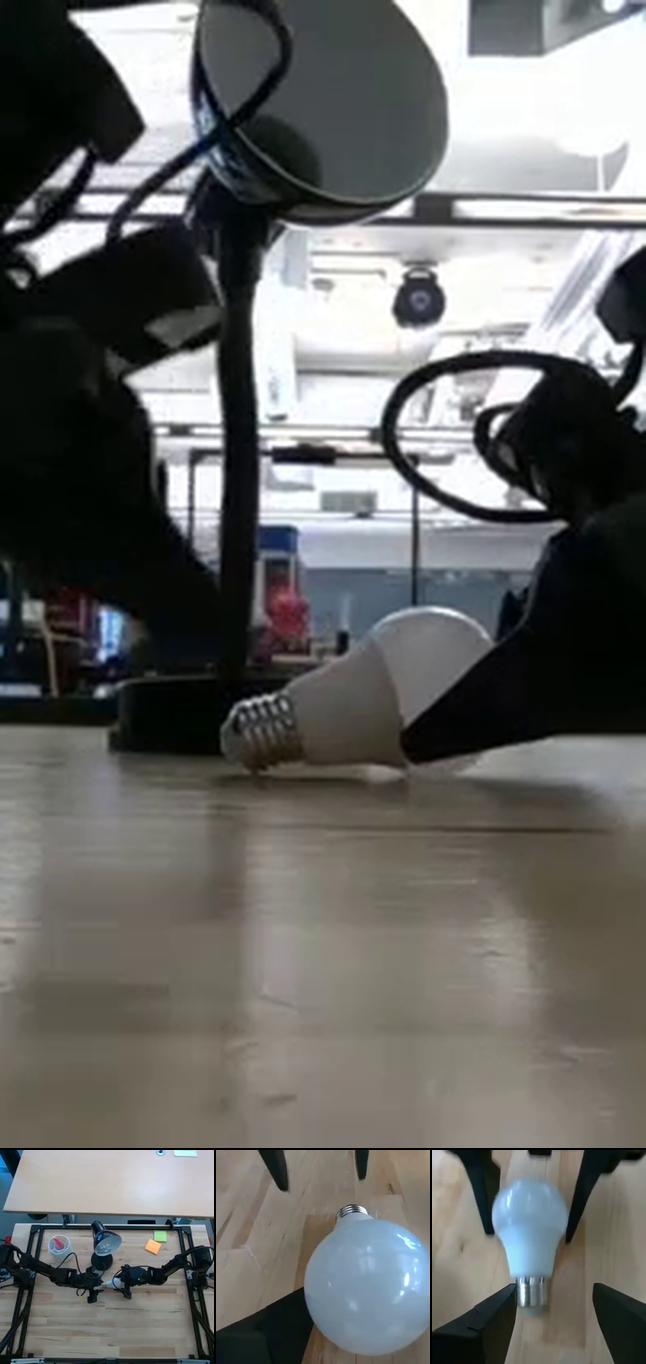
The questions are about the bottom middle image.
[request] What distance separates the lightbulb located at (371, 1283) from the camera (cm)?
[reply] 6.7 cm
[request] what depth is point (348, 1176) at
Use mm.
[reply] 200 mm
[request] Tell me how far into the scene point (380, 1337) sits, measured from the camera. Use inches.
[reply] 2.6 in
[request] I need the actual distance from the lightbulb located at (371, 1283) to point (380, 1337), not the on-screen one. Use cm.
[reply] 2.0 cm
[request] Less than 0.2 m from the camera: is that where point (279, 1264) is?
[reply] yep
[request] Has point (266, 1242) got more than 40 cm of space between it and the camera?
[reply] nope
